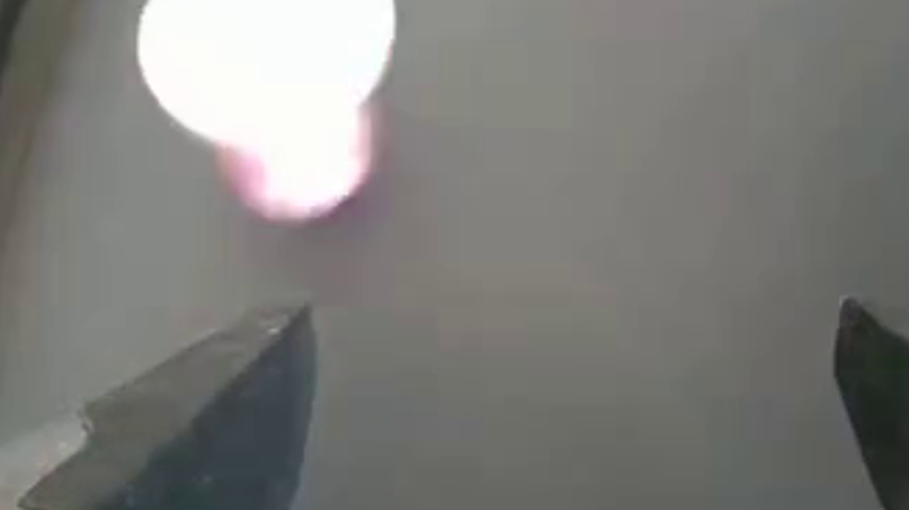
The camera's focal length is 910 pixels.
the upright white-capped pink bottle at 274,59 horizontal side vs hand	Left.
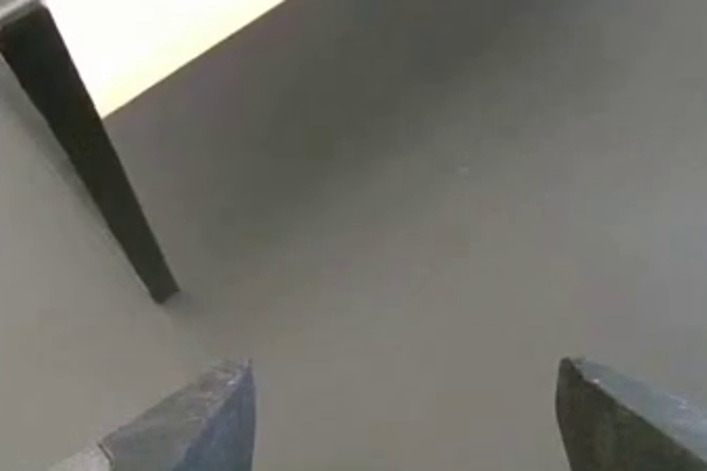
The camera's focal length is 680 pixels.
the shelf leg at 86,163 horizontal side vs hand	Left.
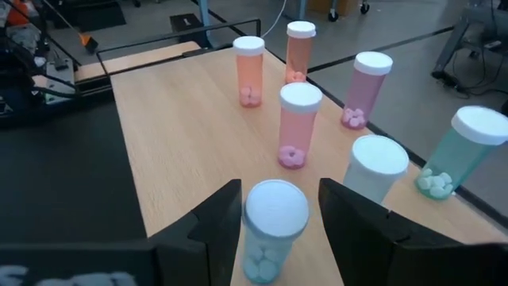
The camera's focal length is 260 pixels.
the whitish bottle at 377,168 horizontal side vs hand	Right.
